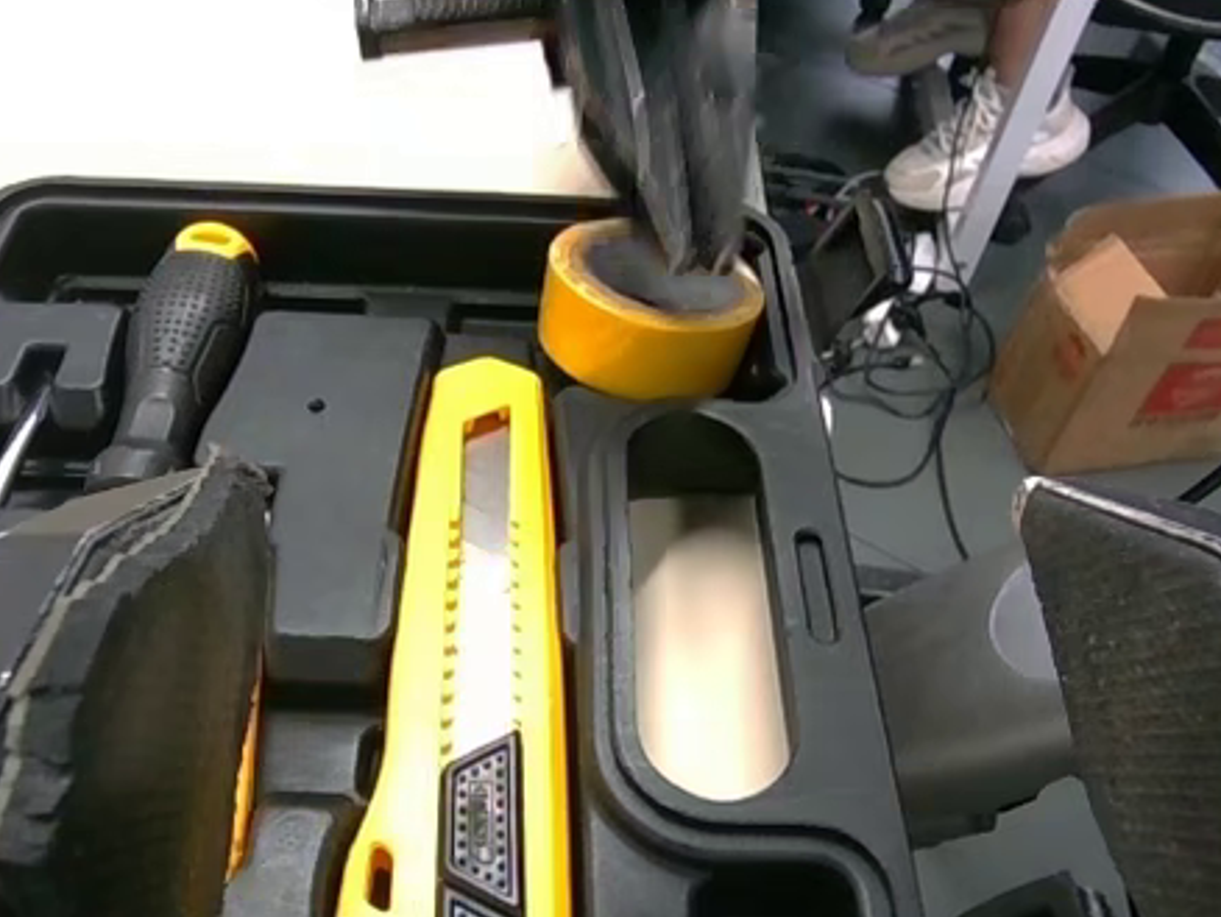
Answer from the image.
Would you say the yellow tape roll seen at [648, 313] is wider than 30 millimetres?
Yes.
